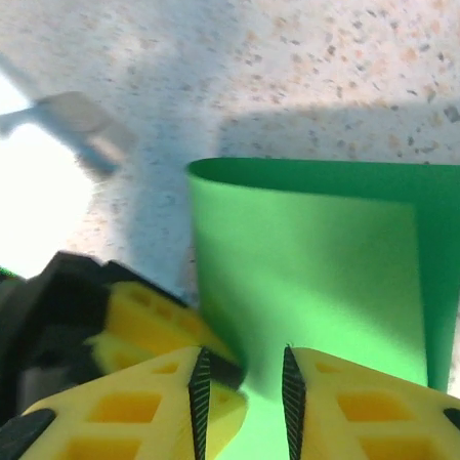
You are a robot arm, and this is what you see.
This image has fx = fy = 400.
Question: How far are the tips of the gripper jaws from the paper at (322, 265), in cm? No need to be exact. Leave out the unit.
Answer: 4

